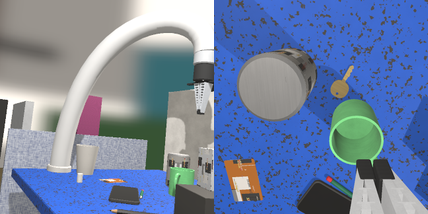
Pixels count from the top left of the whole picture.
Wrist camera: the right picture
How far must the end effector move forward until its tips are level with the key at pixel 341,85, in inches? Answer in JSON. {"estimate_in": 9.5}
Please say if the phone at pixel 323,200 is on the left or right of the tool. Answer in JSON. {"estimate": "left"}
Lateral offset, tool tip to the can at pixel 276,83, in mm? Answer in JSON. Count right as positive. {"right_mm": -77}
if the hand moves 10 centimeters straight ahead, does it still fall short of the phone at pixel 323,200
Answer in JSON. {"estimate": true}
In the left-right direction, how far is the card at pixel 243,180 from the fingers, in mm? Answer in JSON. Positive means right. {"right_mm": -178}
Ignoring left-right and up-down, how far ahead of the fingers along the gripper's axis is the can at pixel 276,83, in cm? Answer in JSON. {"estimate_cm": 13.8}
